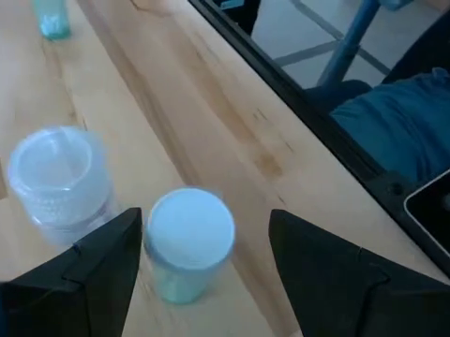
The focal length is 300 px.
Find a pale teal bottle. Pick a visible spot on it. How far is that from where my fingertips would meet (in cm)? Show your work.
Where the fingertips would meet: pixel (212, 224), depth ~ 11.0 cm
Pale teal bottle: pixel (49, 19), depth ~ 22.4 cm
Forward = object depth - fingertip depth = 22.4 - 11.0 = 11.4 cm
Right of the fingertips ~ -11.0 cm
Down from the fingertips ~ -13.2 cm
Total distance = sqrt(forward**2 + right**2 + down**2) = sqrt(11.4**2 + (-11.0)**2 + (-13.2)**2) = 20.6 cm
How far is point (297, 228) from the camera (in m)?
0.088
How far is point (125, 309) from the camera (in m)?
0.085
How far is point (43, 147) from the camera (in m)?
0.103
